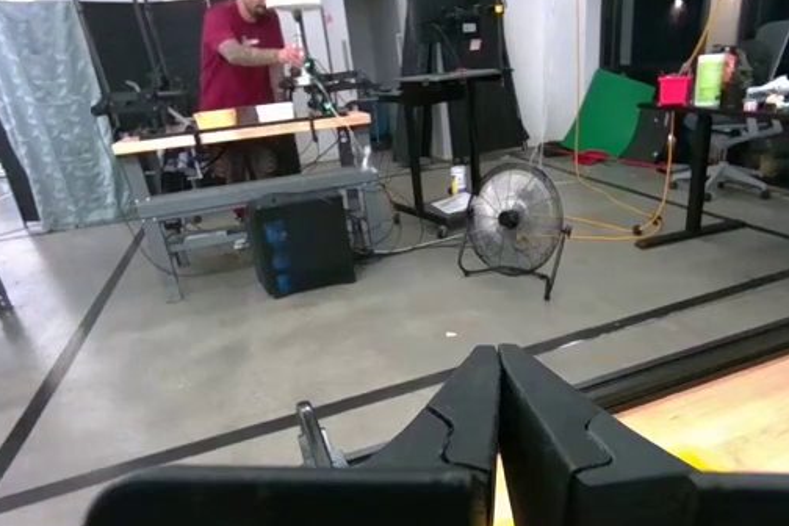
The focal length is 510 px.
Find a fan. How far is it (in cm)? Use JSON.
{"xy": [515, 227], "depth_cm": 232.1}
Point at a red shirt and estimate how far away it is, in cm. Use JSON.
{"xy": [234, 85], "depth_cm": 255.5}
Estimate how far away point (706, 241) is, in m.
2.743
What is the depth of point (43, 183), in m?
3.615
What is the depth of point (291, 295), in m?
2.573
